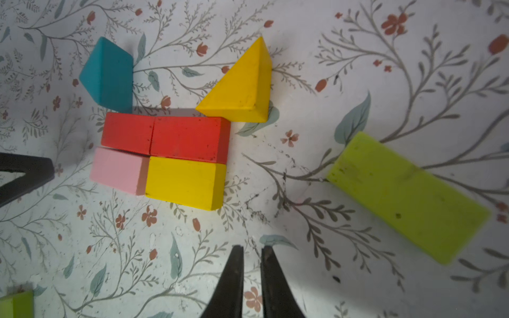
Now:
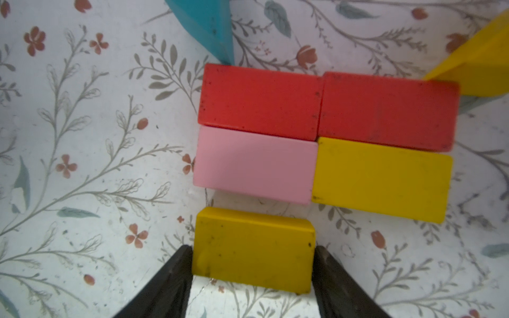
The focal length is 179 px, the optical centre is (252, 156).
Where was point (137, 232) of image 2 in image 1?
[82, 210]
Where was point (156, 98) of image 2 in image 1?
[97, 131]
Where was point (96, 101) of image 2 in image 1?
[74, 133]
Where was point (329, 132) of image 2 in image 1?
[155, 150]
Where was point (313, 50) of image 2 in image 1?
[169, 98]
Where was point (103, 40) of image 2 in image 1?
[81, 100]
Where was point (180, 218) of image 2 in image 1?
[100, 202]
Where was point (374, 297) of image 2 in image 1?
[191, 268]
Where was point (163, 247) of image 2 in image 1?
[92, 220]
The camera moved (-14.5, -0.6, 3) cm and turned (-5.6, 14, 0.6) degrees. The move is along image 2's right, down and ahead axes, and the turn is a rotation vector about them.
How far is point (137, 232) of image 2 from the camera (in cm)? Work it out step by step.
Same point in image 1: (82, 210)
Lens distortion: small
Corrected for the turn = (82, 210) rotated by (5.6, -14, -0.6) degrees = (-20, 209)
Shift in x = -20 - 137 = -157 px
Pixels from centre = -20 - 252 = -272 px
Depth = (focal length * move right - pixels from centre * move ahead) / shift = (179 * (-14.5) - (-272) * 3) / (-157) = (-2595.5 - (-816)) / (-157) = -1779.5 / (-157) = 11.3 cm
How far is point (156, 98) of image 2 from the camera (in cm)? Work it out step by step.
Same point in image 1: (97, 131)
Lens distortion: small
Corrected for the turn = (97, 131) rotated by (5.6, -14, -0.6) degrees = (-9, 104)
Shift in x = -9 - 156 = -165 px
Pixels from centre = -9 - 252 = -261 px
Depth = (focal length * move right - pixels from centre * move ahead) / shift = (179 * (-14.5) - (-261) * 3) / (-165) = (-2595.5 - (-783)) / (-165) = -1812.5 / (-165) = 11.0 cm
